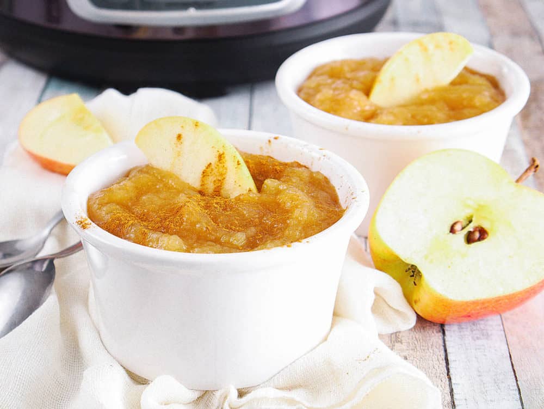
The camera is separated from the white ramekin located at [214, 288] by 34 centimeters.
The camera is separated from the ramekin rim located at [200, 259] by 33 centimeters.
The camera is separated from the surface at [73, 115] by 49 centimeters.
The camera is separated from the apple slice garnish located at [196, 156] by 38 centimeters.
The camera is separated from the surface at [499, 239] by 39 centimeters.
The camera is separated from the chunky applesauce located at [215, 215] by 36 centimeters.
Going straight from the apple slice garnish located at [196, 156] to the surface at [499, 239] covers 11 centimeters.
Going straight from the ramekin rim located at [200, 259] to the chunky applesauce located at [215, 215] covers 4 centimeters.
